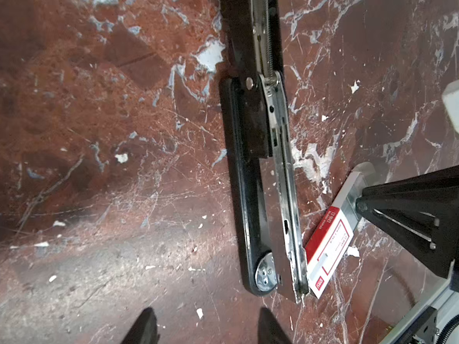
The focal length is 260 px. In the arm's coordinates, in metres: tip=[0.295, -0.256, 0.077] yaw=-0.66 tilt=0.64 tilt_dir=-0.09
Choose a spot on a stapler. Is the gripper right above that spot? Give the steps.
Stapler: at (246, 184)
Spot straight below the gripper: (140, 254)
Gap right in the image: about 0.072 m
Gap up in the image: about 0.033 m
Image right, in the arm's axes = (cos(yaw), sin(yaw)) = (cos(-0.66), sin(-0.66)) = (0.790, -0.613)
Image up, in the arm's axes = (-sin(yaw), cos(yaw)) = (0.613, 0.790)
Move = gap right * image right + gap up * image up = 0.072 * (0.790, -0.613) + 0.033 * (0.613, 0.790) = (0.077, -0.018) m
New position = tip + move = (0.295, -0.256) + (0.077, -0.018) = (0.372, -0.274) m
Length of the move = sqrt(0.077^2 + (-0.018)^2) = 0.079 m
Lined up (within 0.02 m)? 0.079 >= 0.02, so no
